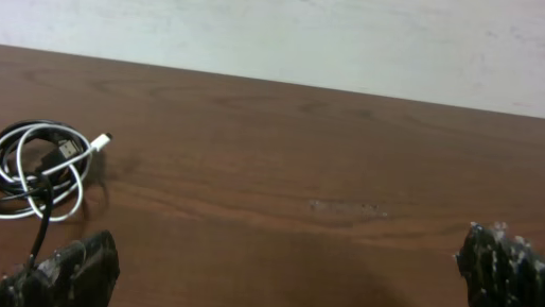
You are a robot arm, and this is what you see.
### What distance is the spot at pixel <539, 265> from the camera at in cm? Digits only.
7.1

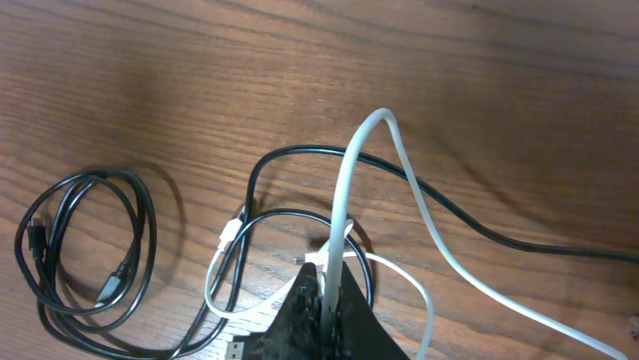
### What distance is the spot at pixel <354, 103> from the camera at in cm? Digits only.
23.1

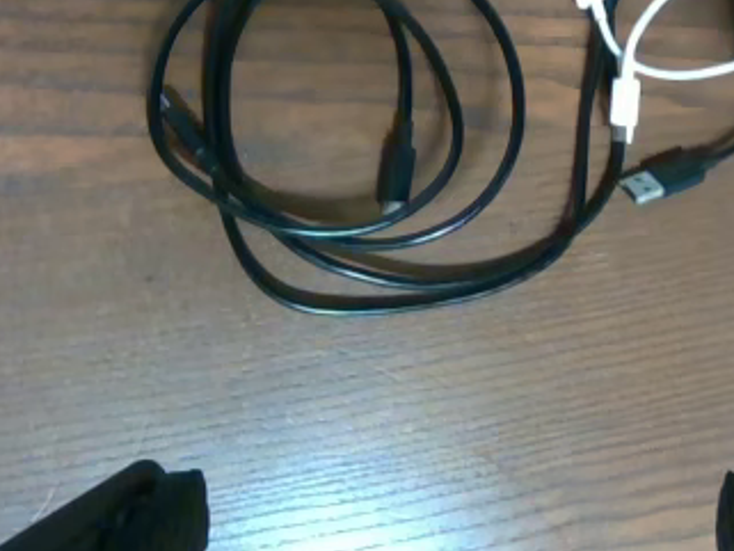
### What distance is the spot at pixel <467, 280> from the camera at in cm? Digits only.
27.7

